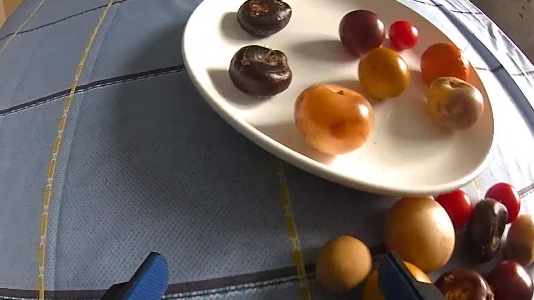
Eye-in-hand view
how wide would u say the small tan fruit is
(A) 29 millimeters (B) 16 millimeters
A
